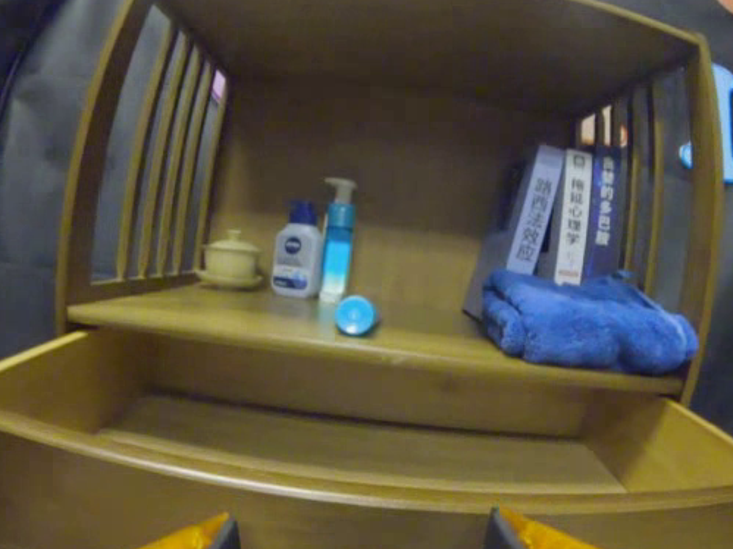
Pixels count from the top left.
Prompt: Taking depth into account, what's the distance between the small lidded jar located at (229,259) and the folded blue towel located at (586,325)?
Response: About 16.9 in

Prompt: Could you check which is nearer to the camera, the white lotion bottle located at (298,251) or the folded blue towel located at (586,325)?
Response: The folded blue towel

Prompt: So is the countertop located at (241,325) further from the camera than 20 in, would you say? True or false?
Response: False

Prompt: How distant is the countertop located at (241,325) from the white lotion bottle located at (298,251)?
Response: About 9.7 in

